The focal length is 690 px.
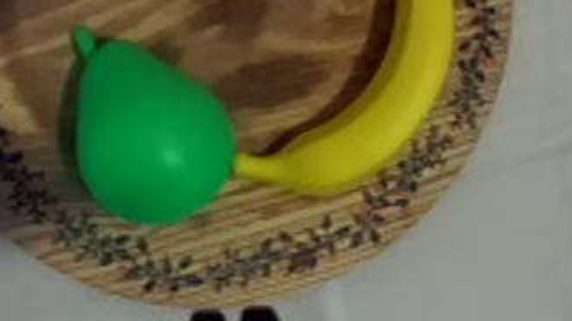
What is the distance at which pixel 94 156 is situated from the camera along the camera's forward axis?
0.291 metres

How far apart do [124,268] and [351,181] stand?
12.6 centimetres

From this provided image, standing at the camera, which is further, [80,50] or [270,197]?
[270,197]

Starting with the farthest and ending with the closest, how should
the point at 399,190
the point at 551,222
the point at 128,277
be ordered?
the point at 551,222
the point at 399,190
the point at 128,277

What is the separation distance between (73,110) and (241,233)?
0.110m

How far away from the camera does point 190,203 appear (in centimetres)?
30.4

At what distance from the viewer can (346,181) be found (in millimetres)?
352

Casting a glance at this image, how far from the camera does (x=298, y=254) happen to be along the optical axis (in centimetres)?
37.6

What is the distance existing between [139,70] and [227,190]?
0.090 meters

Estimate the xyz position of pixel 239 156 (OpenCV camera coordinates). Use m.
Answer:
(-0.024, -0.002, 0.358)

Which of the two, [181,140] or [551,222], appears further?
[551,222]

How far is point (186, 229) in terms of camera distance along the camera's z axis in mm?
357

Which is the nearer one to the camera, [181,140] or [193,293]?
[181,140]

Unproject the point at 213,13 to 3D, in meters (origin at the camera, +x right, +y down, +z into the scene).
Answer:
(-0.036, -0.075, 0.344)

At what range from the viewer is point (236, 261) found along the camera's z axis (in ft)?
1.201

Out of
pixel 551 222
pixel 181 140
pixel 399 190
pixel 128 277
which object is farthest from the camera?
pixel 551 222

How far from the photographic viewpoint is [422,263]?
0.410 m

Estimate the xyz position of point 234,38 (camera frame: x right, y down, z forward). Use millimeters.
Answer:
(-26, -63, 350)

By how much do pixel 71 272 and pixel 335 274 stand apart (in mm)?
146

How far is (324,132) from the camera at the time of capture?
354 millimetres

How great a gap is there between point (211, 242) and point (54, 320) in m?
0.095

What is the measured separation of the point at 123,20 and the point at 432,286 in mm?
242

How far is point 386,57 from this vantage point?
35.9cm
